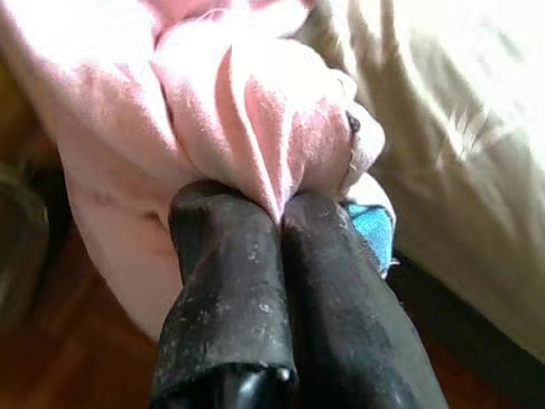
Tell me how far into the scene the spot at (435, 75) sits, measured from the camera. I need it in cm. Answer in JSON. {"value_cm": 31.8}
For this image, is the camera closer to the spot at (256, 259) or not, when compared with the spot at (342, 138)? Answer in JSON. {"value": true}
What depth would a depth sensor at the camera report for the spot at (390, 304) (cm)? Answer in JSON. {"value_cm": 6.3}
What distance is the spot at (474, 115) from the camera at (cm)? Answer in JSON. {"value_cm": 33.6}
